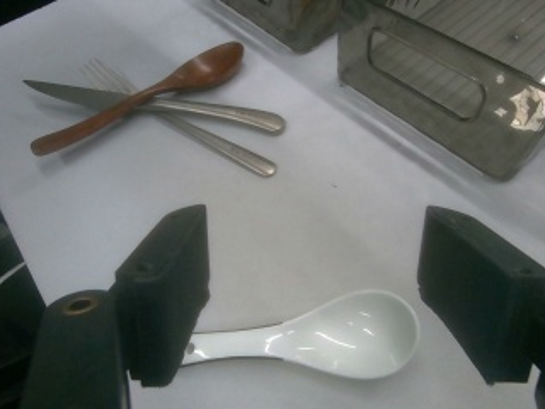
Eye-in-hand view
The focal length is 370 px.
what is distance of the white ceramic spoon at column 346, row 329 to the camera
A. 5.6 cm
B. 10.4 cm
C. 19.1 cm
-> C. 19.1 cm
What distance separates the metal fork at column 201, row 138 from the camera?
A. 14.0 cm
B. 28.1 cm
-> B. 28.1 cm
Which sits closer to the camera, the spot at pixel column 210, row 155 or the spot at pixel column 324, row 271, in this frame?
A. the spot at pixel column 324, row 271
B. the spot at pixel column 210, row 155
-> A. the spot at pixel column 324, row 271
